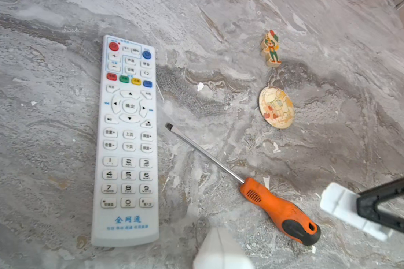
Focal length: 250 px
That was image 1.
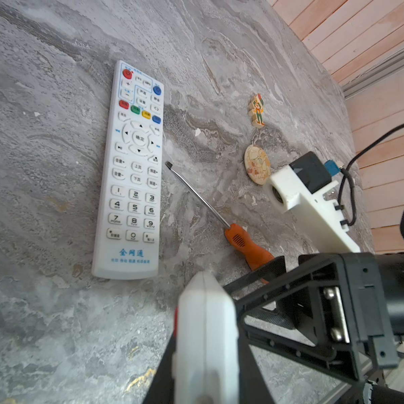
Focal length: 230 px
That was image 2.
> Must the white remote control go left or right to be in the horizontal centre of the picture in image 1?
right
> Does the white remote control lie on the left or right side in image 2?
left
